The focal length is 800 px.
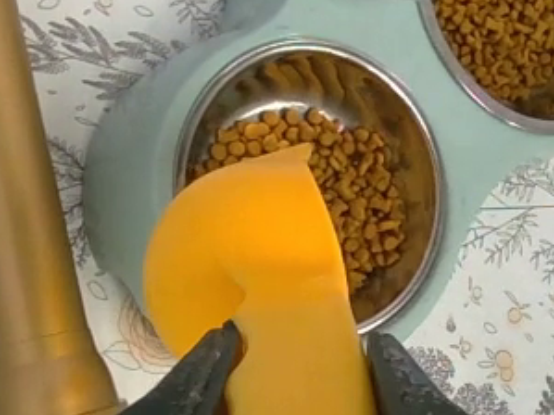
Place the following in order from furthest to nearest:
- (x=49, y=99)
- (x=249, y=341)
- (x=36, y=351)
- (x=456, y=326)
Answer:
(x=456, y=326)
(x=49, y=99)
(x=36, y=351)
(x=249, y=341)

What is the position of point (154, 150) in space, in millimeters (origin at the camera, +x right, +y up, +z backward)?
(-44, 20, -292)

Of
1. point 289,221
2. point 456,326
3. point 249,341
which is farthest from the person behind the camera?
point 456,326

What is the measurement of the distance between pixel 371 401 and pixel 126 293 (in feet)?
0.75

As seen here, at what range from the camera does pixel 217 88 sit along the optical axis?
11.88 inches

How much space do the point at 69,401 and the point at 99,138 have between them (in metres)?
0.11

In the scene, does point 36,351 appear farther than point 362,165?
No

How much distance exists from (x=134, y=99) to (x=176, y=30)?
49mm

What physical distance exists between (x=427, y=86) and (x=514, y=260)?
125 mm

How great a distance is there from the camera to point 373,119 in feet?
1.13

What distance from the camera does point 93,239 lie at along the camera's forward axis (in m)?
0.32

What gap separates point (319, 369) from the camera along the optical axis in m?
0.12

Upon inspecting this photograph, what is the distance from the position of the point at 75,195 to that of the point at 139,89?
0.166ft

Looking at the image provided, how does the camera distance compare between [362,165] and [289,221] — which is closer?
[289,221]

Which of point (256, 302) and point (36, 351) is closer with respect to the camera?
point (256, 302)

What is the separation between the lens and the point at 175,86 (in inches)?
11.95

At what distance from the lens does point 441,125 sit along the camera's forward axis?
34.1 centimetres

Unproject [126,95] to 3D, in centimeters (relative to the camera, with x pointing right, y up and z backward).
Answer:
(-6.2, 4.6, -33.7)

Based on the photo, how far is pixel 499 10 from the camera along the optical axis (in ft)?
1.32

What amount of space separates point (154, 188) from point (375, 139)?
0.345 feet

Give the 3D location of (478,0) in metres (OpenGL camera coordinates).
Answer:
(0.101, 0.103, -0.400)

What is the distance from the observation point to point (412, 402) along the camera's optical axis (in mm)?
104

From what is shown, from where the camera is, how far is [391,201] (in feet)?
1.13
